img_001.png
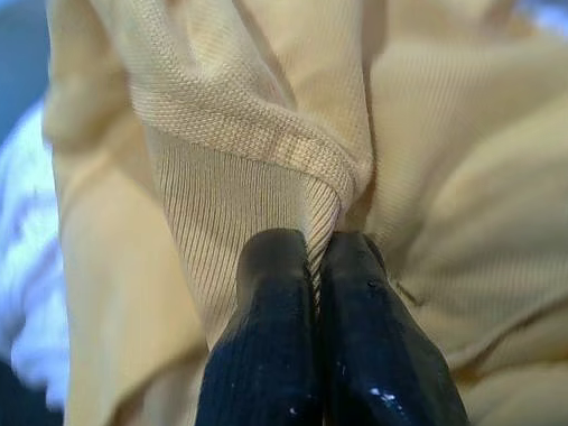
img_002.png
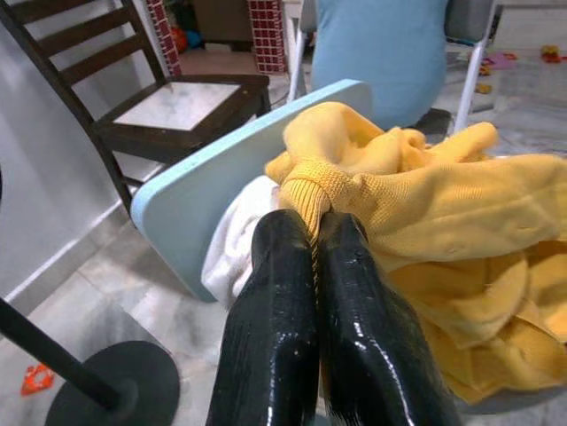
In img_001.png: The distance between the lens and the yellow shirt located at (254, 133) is 0.10m.
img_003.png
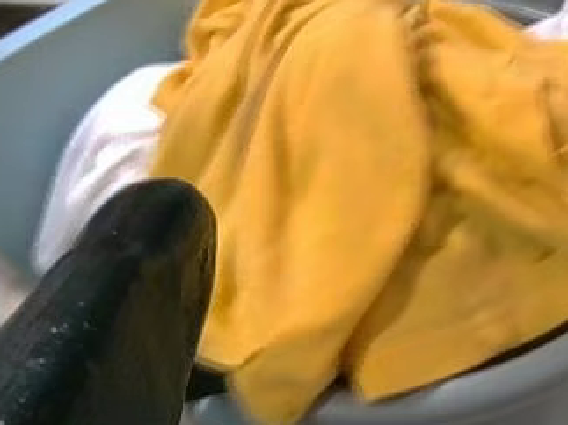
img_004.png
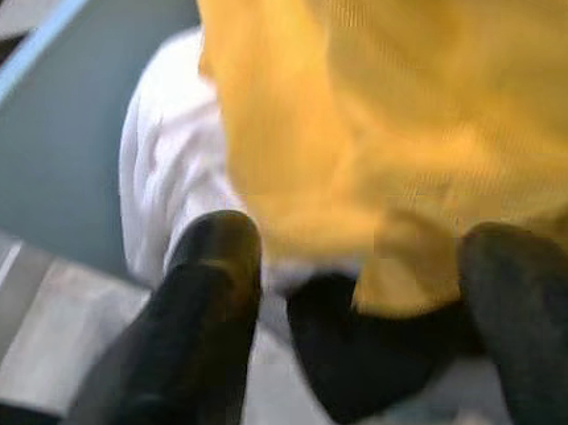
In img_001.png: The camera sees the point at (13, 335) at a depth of 0.22m.
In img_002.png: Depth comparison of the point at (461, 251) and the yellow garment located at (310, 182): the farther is the point at (461, 251).
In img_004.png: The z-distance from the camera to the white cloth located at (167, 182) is 0.27m.
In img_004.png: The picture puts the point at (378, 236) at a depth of 0.16m.
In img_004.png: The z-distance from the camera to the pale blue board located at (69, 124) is 0.34m.
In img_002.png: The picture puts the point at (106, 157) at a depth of 1.04m.
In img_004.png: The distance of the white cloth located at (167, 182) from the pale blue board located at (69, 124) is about 0.10m.
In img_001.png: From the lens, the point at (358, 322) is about 0.07m away.
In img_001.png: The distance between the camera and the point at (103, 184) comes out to 0.16m.
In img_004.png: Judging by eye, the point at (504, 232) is 0.09m from the camera.
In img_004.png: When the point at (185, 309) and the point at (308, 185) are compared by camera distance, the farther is the point at (308, 185).
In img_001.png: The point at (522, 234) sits 0.09m from the camera.
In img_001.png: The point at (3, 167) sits 0.23m from the camera.
